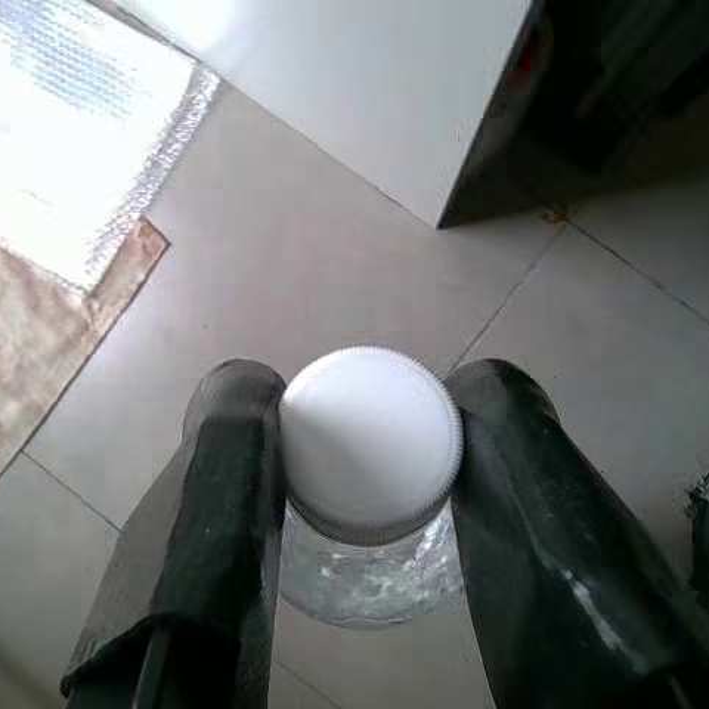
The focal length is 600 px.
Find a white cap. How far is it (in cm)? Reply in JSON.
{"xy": [371, 424], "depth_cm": 8.2}
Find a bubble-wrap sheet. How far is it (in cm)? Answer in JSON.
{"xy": [40, 124], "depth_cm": 68.2}
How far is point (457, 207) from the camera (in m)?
0.642
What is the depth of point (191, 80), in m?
0.660
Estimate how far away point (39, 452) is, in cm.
71.0
